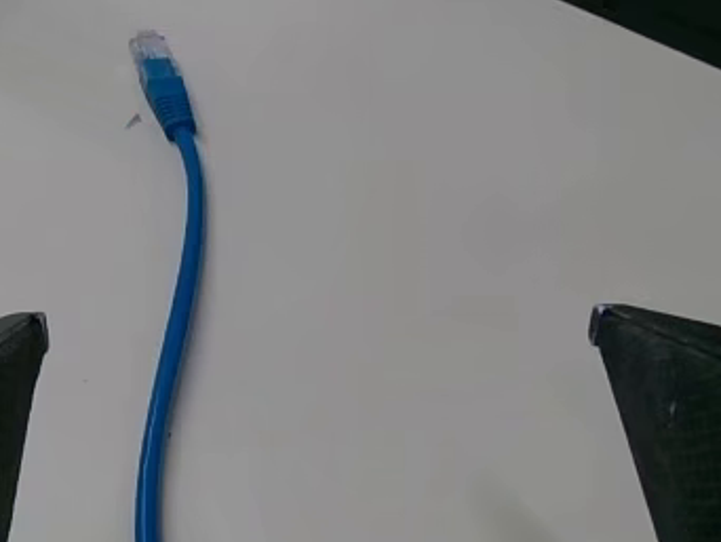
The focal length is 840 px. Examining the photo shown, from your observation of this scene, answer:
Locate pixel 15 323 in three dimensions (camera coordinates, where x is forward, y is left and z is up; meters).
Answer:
(0.092, 0.040, -0.006)

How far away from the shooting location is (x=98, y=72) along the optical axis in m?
0.248

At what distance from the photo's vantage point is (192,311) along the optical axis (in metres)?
0.197

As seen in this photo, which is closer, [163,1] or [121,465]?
[121,465]

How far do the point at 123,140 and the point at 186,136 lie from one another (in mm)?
20

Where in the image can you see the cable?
(167, 376)

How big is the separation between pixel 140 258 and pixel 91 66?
78 mm

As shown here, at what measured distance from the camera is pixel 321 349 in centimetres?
19.7

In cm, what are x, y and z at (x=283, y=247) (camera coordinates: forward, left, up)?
(21.6, 2.0, 0.6)

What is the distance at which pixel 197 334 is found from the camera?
194 mm

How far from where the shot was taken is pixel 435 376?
196 millimetres

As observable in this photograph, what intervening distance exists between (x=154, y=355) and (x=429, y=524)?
0.233ft

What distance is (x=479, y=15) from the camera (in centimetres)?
30.4

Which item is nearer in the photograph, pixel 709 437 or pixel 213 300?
pixel 709 437

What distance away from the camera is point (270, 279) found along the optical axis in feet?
0.684

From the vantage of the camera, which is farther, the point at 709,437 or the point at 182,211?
the point at 182,211

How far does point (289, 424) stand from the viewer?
18.3 centimetres

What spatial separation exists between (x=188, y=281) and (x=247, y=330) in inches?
0.72
